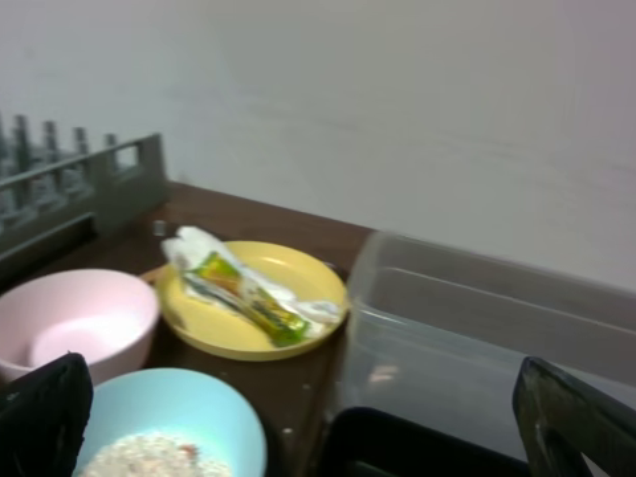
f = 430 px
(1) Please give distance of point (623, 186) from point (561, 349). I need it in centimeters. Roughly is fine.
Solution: Around 27 cm, point to point.
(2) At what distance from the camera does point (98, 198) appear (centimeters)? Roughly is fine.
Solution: Its depth is about 49 cm.
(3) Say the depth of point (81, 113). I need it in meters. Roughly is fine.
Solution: Maybe 0.69 m.
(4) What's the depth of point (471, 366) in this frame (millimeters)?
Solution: Depth: 274 mm.
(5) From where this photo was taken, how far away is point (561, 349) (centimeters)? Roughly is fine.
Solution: 37 cm.
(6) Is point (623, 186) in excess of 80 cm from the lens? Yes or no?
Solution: no
